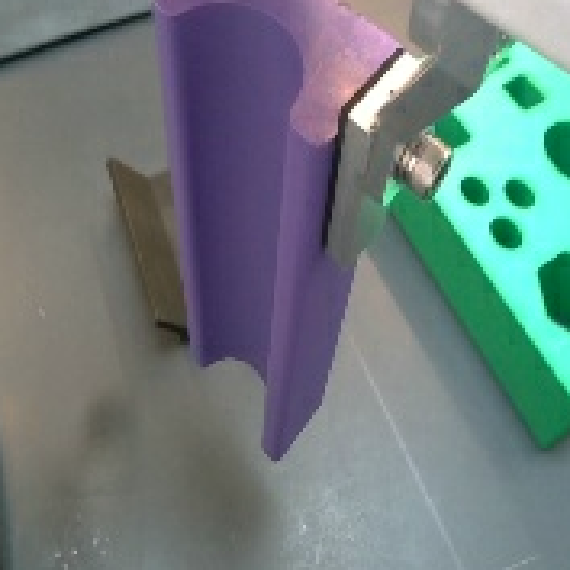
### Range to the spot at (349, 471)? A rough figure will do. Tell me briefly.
The camera sees the spot at (349, 471) at a depth of 33 cm.

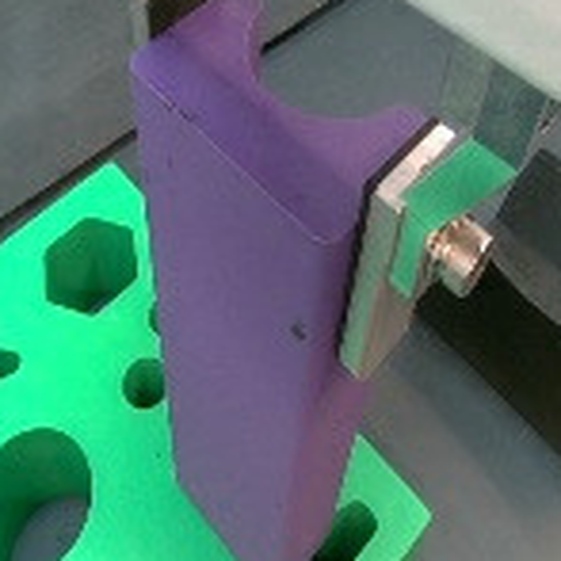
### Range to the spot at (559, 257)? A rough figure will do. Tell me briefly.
The camera sees the spot at (559, 257) at a depth of 37 cm.

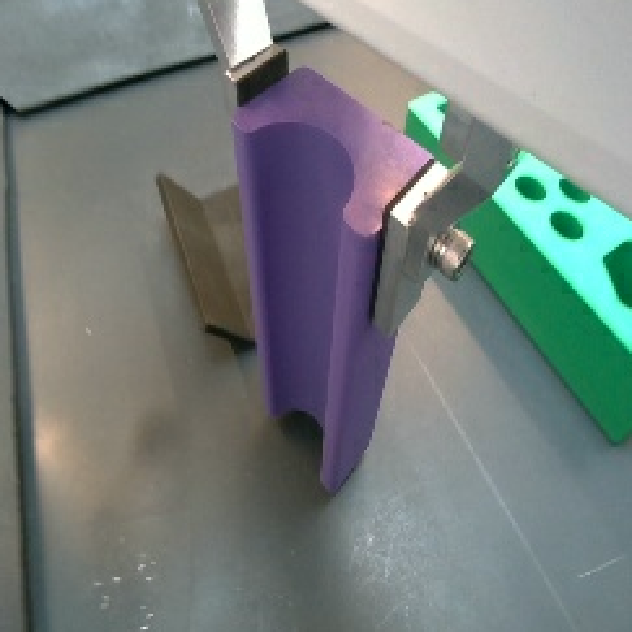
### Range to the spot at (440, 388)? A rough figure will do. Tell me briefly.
The camera sees the spot at (440, 388) at a depth of 27 cm.

